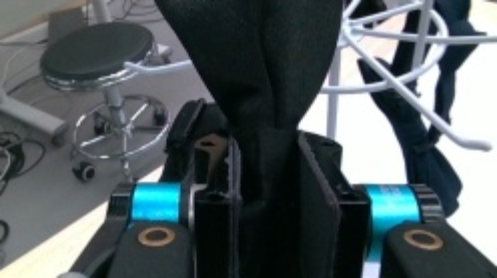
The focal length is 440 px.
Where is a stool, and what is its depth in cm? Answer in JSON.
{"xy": [83, 63], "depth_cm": 112.6}
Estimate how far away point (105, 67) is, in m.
1.102
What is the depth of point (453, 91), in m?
0.234
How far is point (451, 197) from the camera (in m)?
0.286
